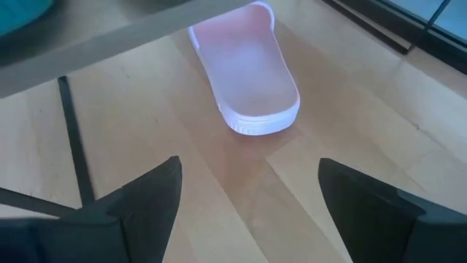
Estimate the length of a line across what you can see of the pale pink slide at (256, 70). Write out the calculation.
Actual size ≈ 8.3 cm
Endpoints: (211, 87), (284, 60)
Apparent size = sqrt((284 - 211)^2 + (87 - 60)^2) = 78 px
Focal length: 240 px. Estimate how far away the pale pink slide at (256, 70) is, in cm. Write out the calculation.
Depth = focal length * actual size / apparent size = 240 * 8.3 / 78 = 25.5 cm
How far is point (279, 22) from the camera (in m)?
0.335
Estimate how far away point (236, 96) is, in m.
0.229
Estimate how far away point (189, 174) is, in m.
0.220
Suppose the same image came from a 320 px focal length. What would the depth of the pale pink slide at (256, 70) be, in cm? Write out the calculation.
Depth = focal length * actual size / apparent size = 320 * 8.3 / 78 = 34.1 cm
